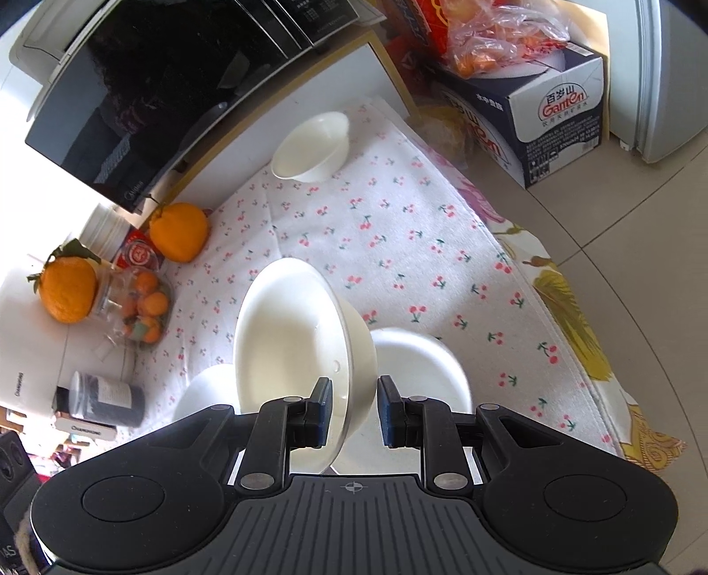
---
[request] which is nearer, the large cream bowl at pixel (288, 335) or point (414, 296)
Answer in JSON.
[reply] {"value": "large cream bowl at pixel (288, 335)"}
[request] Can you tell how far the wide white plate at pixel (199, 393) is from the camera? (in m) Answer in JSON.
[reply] {"value_m": 0.322}
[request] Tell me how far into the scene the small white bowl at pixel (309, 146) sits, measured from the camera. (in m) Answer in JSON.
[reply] {"value_m": 0.416}
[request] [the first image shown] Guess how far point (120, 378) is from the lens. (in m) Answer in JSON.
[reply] {"value_m": 0.447}
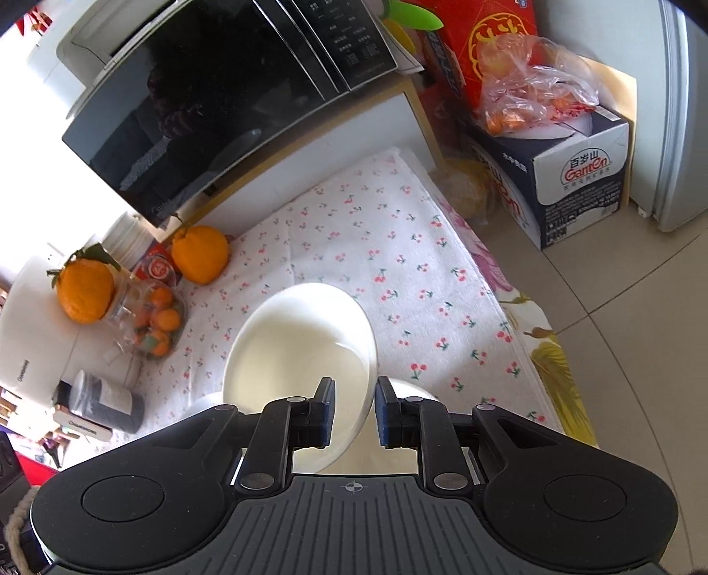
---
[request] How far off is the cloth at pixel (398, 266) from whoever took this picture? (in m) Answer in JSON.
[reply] {"value_m": 0.355}
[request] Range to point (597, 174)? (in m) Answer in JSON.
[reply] {"value_m": 0.467}
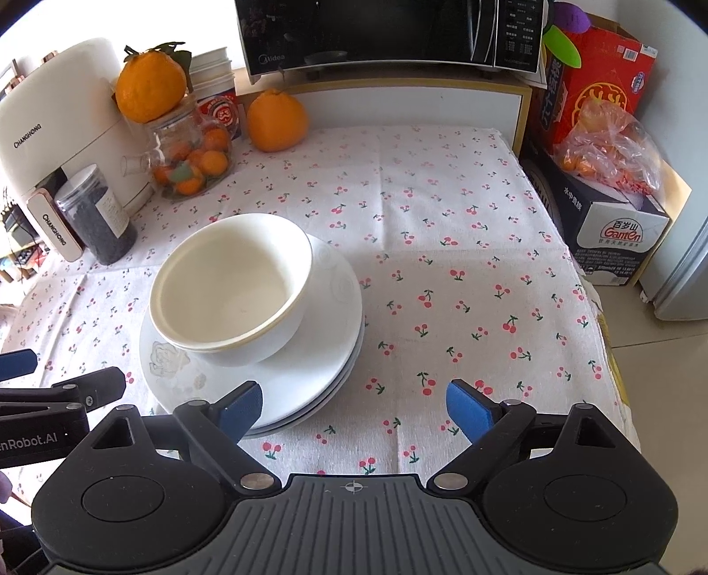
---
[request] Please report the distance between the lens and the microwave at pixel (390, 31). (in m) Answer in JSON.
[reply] {"value_m": 0.350}
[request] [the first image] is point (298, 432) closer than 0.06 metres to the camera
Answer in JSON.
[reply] {"value": false}
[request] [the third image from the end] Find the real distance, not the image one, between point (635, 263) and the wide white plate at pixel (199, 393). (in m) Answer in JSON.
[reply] {"value_m": 0.709}
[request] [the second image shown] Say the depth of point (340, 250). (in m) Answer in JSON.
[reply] {"value_m": 0.411}
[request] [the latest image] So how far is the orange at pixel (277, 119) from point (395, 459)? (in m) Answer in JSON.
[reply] {"value_m": 0.450}
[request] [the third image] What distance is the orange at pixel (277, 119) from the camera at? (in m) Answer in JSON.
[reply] {"value_m": 0.414}
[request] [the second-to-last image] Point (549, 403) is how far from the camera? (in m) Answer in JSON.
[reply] {"value_m": 0.214}
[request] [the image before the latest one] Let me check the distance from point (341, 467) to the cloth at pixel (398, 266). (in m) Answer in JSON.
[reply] {"value_m": 0.213}
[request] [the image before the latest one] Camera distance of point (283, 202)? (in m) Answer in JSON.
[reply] {"value_m": 0.548}
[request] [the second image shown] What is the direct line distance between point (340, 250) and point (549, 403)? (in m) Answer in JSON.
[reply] {"value_m": 0.296}
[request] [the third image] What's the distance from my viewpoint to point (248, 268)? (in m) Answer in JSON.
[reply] {"value_m": 0.244}
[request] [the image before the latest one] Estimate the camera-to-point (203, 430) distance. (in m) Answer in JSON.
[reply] {"value_m": 0.075}
